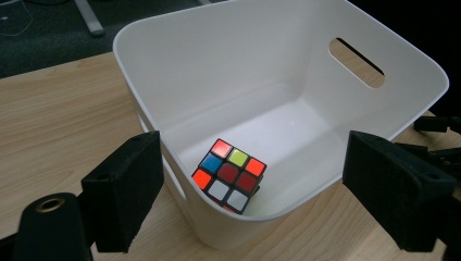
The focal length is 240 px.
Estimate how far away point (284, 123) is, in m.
0.339
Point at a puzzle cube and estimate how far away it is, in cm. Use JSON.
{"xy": [229, 175], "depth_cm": 21.9}
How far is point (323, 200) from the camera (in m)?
0.288
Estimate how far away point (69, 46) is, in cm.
123.2
